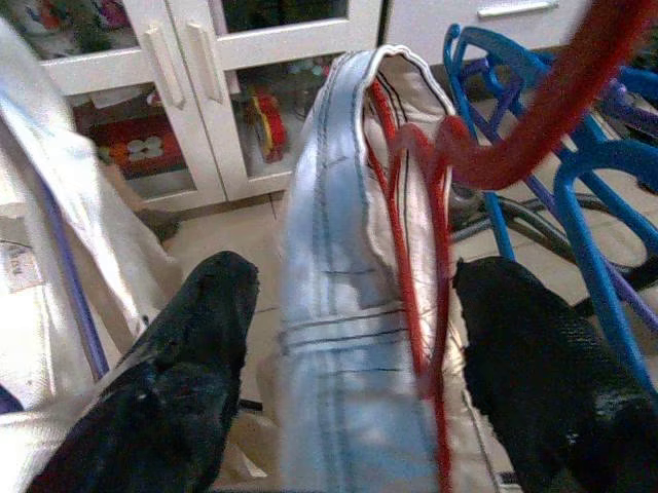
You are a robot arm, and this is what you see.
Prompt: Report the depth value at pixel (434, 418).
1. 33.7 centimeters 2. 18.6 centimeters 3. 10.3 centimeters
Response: 3. 10.3 centimeters

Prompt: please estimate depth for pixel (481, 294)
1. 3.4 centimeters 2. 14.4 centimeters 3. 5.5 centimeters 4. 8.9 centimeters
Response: 4. 8.9 centimeters

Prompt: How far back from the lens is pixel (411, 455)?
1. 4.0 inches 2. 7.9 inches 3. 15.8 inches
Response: 1. 4.0 inches

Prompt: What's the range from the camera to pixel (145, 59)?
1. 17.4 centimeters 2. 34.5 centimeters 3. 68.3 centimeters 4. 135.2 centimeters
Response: 3. 68.3 centimeters

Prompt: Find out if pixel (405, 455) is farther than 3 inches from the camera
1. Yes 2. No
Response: 1. Yes

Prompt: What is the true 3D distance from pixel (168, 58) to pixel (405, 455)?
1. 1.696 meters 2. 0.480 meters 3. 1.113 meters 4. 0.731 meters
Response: 4. 0.731 meters

